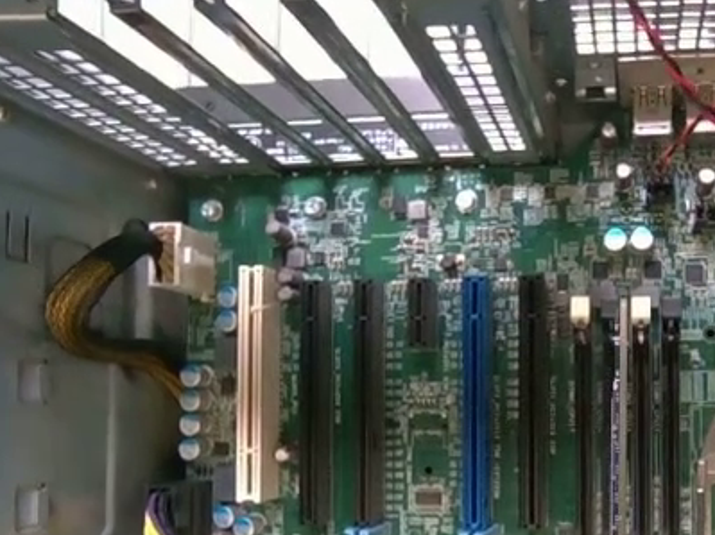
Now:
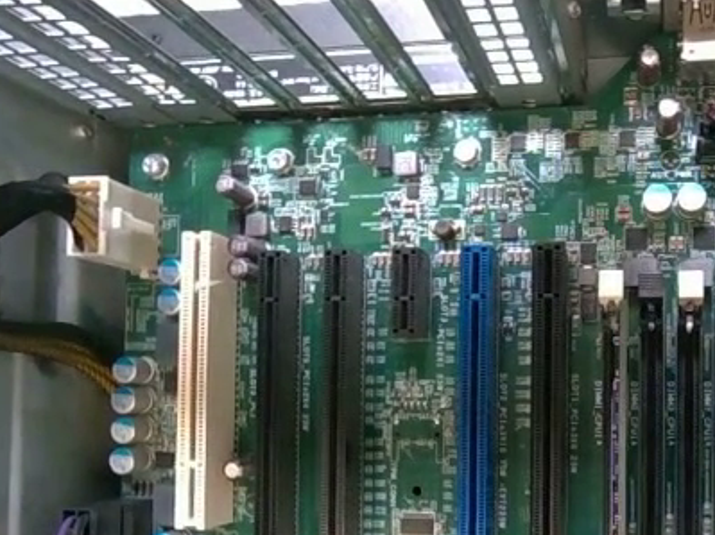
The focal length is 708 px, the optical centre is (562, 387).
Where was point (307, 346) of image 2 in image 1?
[338, 355]
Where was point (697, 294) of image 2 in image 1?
[646, 315]
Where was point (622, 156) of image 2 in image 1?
[589, 205]
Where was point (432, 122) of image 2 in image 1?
[438, 177]
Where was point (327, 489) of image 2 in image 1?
[357, 469]
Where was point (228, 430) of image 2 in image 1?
[275, 423]
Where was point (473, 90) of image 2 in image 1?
[470, 153]
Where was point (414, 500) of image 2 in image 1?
[427, 477]
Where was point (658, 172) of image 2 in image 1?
[617, 218]
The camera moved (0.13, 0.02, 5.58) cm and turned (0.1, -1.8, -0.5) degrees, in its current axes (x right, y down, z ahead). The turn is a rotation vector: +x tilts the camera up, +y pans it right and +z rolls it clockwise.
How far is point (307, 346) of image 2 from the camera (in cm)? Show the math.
Match in image 1: (338, 355)
Lens distortion: small
Corrected for the turn = (338, 355) rotated by (-0.1, 1.8, 0.5) degrees = (363, 355)
Parallax in x = 363 − 307 = 56 px
Pixels from centre = 363 − 562 = -199 px
Depth = (focal length × move right − pixels from centre × move ahead) / parallax = (708 × 0.13 − (-199) × 5.58) / 56 = (92.04 − (-1110.42)) / 56 = 1202.46 / 56 = 21.5 cm
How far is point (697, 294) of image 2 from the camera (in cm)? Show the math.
Match in image 1: (646, 315)
Lens distortion: small
Corrected for the turn = (646, 315) rotated by (-0.1, 1.8, 0.5) degrees = (669, 317)
Parallax in x = 669 − 697 = -28 px
Pixels from centre = 669 − 562 = 107 px
Depth = (focal length × move right − pixels from centre × move ahead) / parallax = (708 × 0.13 − 107 × 5.58) / (-28) = (92.04 − 597.06) / (-28) = -505.02 / (-28) = 18.0 cm
